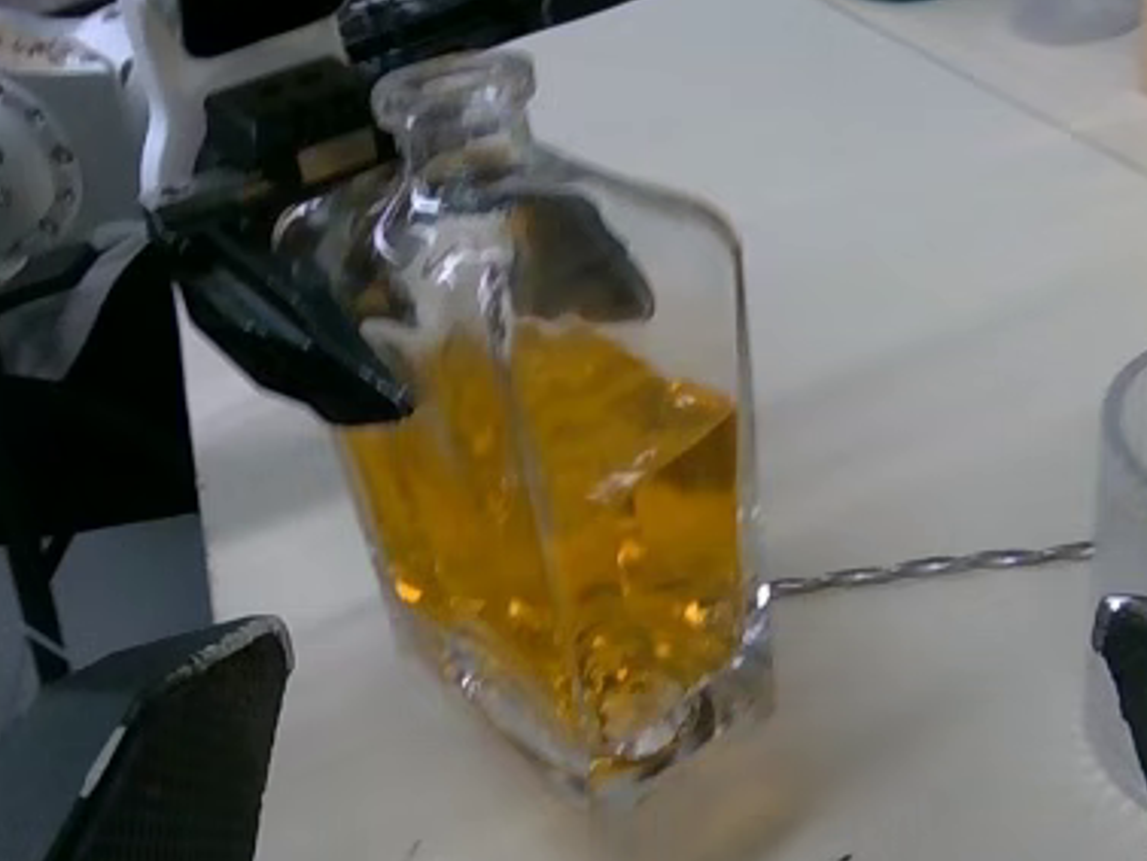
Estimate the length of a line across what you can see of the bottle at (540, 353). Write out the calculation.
Actual size ≈ 16.2 cm
Edges: (451, 58), (667, 769)
Size in pixels = sqrt((667 - 451)^2 + (769 - 58)^2) = 743 px
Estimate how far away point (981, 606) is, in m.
0.333
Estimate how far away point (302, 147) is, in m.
0.271
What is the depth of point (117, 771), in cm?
6.8
